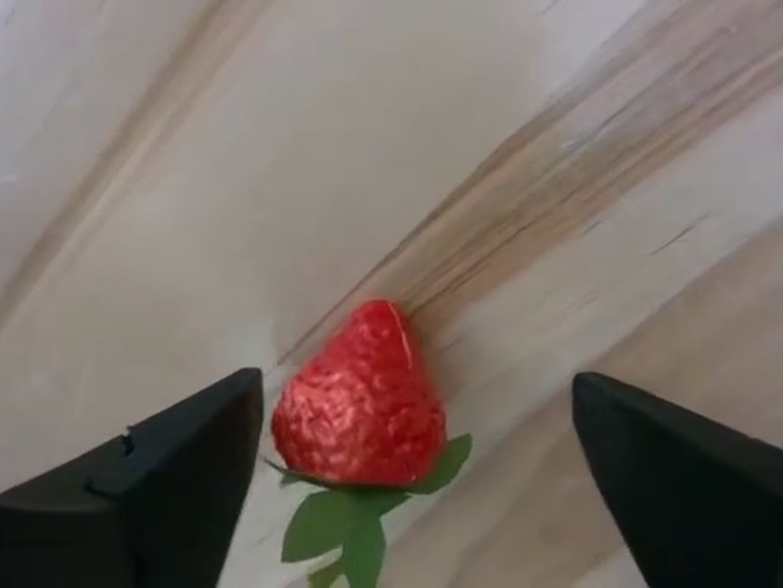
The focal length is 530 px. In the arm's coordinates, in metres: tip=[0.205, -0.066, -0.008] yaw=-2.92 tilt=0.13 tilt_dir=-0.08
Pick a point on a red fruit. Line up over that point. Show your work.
Red fruit: pixel (359, 414)
Spot straight below the gripper: (421, 391)
Gap right in the image ≈ -0.010 m
Gap up in the image ≈ 0.005 m (measured parallel to the ground, though from here the point appears below the landing spot)
Image right, in the arm's axes = (cos(yaw), sin(yaw)) = (cos(-2.92), sin(-2.92)) = (-0.976, -0.220)
Image up, in the arm's axes = (-sin(yaw), cos(yaw)) = (0.220, -0.976)
Move = gap right * image right + gap up * image up = -0.010 * (-0.976, -0.220) + 0.005 * (0.220, -0.976) = (0.011, -0.003) m
Target = tip + move = (0.205, -0.066) + (0.011, -0.003) = (0.216, -0.069) m
Distance to move = sqrt(0.011^2 + (-0.003)^2) = 0.011 m
Lined up before moving (within 0.02 m)? 0.011 < 0.02, so yes
